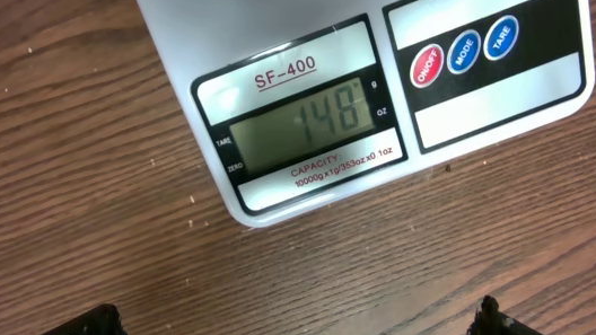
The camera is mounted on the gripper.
(1) From the scale at (343,88) to the display at (283,134): what is the 3D move in camera-relative left/right, up/down and forward/back? [m]
Solution: 0.022 left, 0.017 down, 0.003 forward
(2) In the robot's view, is the display narrower than 0.04 meters? Answer yes or no.
Solution: yes
